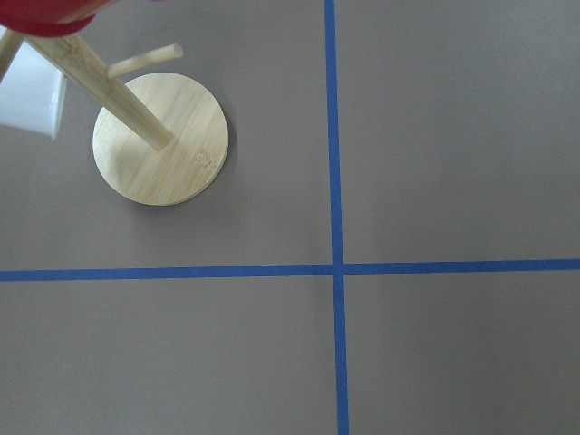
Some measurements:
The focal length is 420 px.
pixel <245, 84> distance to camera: 41cm
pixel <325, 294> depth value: 39cm
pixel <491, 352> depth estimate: 38cm
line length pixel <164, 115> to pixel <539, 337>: 40cm
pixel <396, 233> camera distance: 39cm
